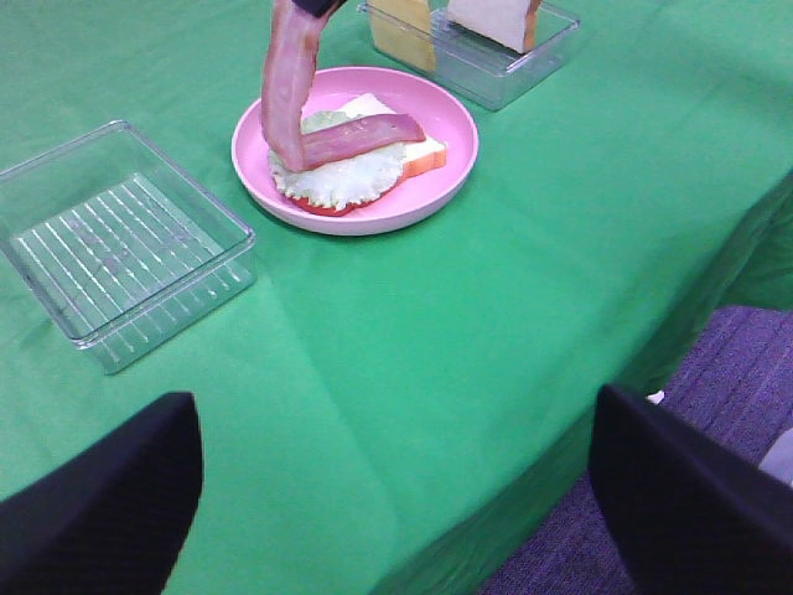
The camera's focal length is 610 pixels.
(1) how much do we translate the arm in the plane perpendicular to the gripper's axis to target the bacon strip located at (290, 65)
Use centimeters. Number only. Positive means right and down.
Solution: -6.6, -5.5
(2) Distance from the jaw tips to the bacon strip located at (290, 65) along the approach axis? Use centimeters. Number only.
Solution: 34.0
